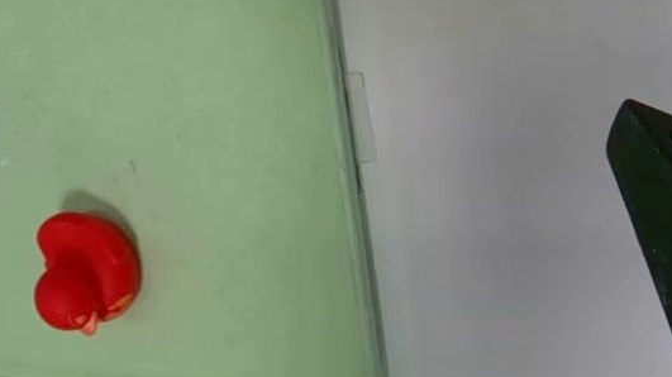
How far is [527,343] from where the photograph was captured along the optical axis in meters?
0.267

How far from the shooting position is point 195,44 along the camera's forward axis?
30.6 centimetres

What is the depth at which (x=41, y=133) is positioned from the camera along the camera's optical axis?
36.0cm

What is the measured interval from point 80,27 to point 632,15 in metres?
0.214

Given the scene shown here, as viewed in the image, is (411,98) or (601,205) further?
(411,98)

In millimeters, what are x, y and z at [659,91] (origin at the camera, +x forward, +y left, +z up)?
(234, -86, 26)

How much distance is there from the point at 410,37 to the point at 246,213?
0.304 feet

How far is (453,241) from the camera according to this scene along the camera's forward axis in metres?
0.272

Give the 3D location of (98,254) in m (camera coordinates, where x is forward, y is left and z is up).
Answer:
(0.328, 0.098, -0.027)

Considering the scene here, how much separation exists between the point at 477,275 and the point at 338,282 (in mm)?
51

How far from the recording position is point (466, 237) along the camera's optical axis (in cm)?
27.0

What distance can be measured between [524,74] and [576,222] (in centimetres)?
4.6

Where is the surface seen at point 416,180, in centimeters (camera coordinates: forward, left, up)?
(27.4, -2.5, 0.3)

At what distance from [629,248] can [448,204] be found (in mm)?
54

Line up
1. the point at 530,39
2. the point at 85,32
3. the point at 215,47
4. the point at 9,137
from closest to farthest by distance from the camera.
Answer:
the point at 530,39
the point at 215,47
the point at 85,32
the point at 9,137

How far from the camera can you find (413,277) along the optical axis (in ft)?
0.925

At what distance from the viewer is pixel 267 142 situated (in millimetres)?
299

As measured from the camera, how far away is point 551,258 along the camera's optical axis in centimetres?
25.8

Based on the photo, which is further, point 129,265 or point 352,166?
point 129,265

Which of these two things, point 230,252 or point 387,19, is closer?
point 387,19

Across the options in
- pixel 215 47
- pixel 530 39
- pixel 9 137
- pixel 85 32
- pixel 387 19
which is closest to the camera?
pixel 530 39

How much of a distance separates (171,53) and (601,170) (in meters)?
0.161

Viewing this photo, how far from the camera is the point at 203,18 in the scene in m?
0.303
